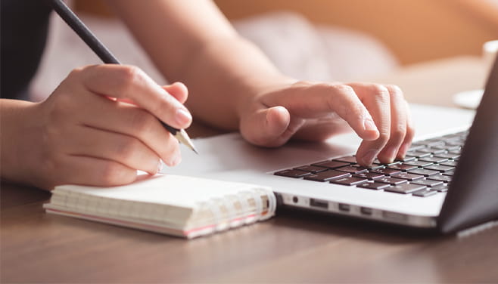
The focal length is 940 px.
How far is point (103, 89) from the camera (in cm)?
64.4
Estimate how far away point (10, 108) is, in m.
0.71
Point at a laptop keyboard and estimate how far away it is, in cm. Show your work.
Pixel: (394, 175)
Opposite edges: (275, 174), (456, 162)
Span in pixels = sqrt((456 - 275)^2 + (174 - 162)^2) = 181 px
True span: about 13.2 cm
Depth = focal length * true span / span in pixels = 940 * 13.2 / 181 = 68.6 cm
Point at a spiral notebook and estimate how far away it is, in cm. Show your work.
Pixel: (168, 204)
Opposite edges: (45, 204), (275, 206)
Span in pixels = sqrt((275 - 45)^2 + (206 - 204)^2) = 230 px
True span: about 14.9 cm
Depth = focal length * true span / span in pixels = 940 * 14.9 / 230 = 60.9 cm
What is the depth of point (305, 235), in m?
0.59
